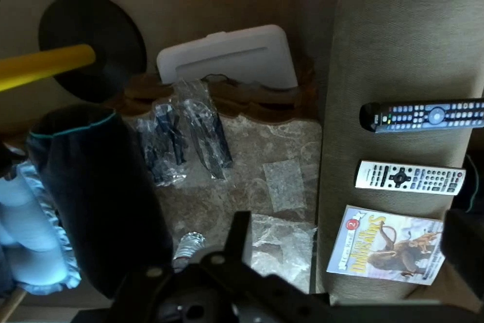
which one closer to camera, the silver-grey remote seen at x=409, y=178 or the low table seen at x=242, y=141?
A: the low table
B: the silver-grey remote
B

Give the true size of the silver-grey remote seen at x=409, y=178 along its longest axis.
A: 67.2cm
B: 19.3cm
C: 36.0cm
B

Is the black remote seen at x=428, y=115 nearer to the camera than the dinosaur book, or the other way round?
A: the dinosaur book
B: the black remote
B

